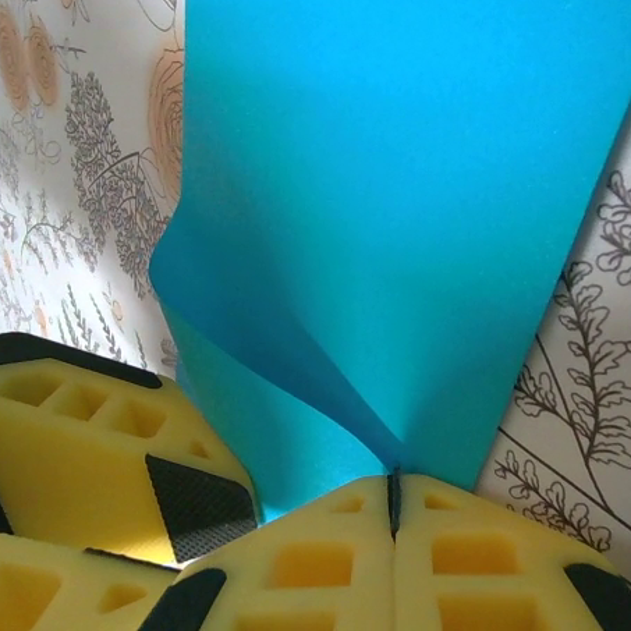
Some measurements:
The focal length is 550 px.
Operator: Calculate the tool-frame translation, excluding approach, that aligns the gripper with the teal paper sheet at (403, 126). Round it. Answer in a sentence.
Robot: Correction is 0 centimeters to the right and 6 centimeters up.
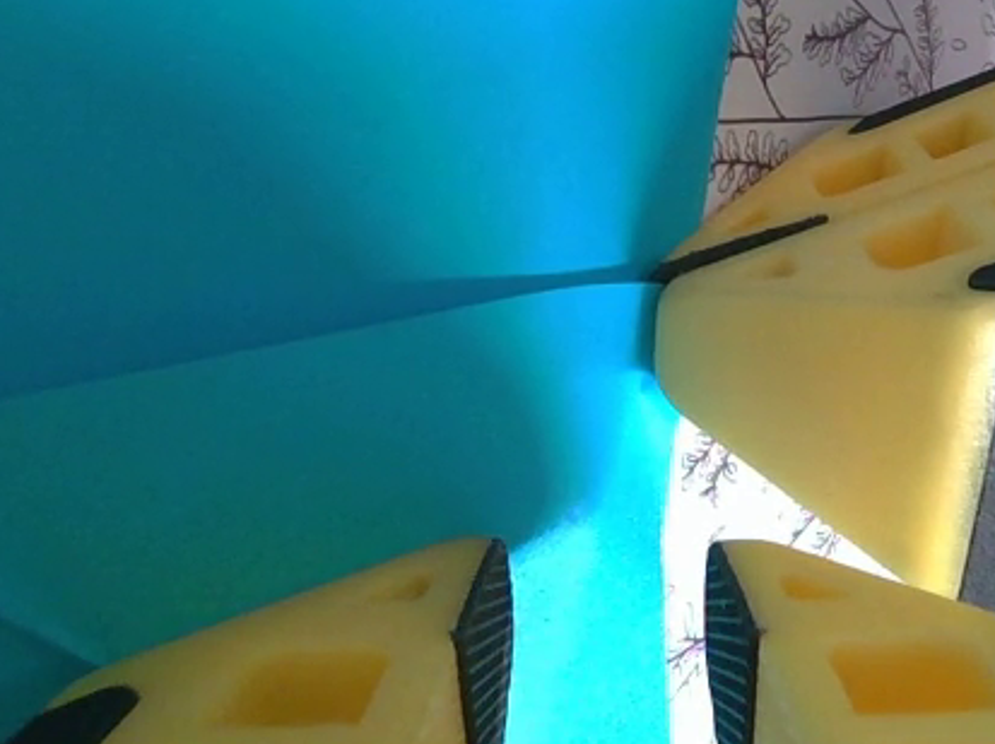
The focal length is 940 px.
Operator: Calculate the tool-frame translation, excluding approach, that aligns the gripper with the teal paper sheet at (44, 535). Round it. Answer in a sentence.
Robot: Correction is 4 centimeters to the left and 2 centimeters up.
